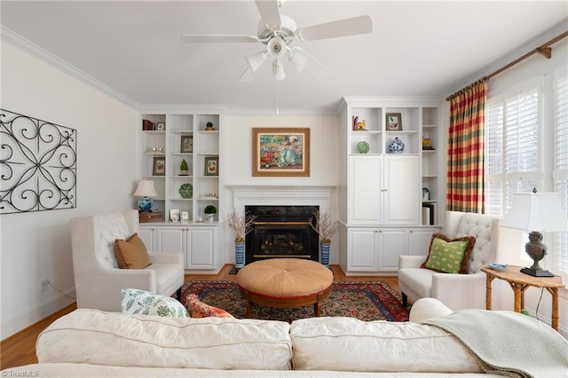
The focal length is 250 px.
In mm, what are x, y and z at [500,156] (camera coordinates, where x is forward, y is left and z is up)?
(2746, -2393, 357)

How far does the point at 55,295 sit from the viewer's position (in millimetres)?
2670

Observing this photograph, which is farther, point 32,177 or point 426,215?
point 426,215

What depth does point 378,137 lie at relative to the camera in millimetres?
4020

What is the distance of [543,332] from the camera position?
33.3 inches

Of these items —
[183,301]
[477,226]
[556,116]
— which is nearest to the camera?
[556,116]

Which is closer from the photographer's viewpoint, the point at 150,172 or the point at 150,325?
the point at 150,325

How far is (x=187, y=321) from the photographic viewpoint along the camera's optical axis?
927 millimetres

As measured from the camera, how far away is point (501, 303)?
242cm

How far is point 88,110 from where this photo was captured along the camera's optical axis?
312 cm

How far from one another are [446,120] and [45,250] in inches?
205

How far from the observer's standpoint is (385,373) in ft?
2.56

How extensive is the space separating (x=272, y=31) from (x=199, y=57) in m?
1.20

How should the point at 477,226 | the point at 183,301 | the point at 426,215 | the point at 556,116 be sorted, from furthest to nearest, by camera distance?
the point at 426,215 → the point at 183,301 → the point at 477,226 → the point at 556,116

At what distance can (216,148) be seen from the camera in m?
4.35

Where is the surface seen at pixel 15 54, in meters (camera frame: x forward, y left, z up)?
(2.28, 2.45, 1.23)

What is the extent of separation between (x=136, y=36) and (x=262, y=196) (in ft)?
8.95

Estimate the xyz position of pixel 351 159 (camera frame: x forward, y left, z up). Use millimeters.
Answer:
(3779, -1030, 451)

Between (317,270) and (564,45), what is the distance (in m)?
2.93

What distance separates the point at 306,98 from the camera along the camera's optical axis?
3.75 meters

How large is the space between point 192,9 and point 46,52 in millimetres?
1793

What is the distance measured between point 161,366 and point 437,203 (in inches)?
162

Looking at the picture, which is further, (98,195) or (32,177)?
(98,195)
